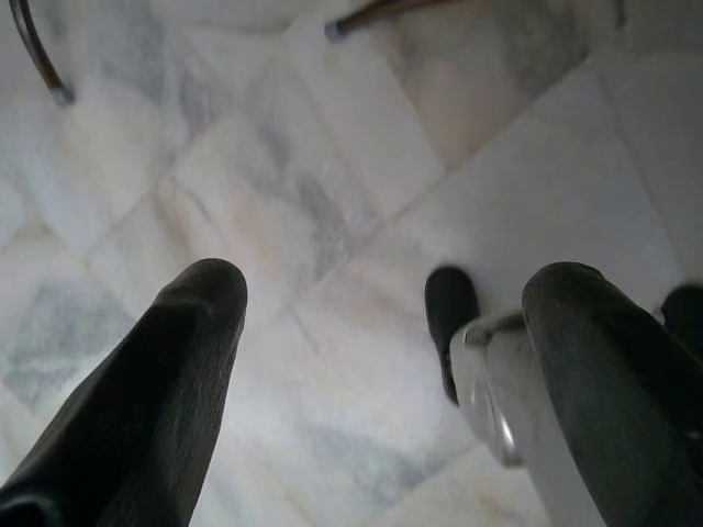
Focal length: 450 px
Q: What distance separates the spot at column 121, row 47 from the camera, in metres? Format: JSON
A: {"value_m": 0.674}
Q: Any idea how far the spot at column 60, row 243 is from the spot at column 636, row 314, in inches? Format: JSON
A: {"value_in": 31.9}
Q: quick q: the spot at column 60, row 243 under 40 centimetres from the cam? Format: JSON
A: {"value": false}
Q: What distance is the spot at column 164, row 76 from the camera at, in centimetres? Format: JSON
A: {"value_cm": 66.7}
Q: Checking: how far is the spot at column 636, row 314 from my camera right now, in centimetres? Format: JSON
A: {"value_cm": 7.6}
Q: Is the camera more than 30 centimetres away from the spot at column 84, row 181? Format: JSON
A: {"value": true}
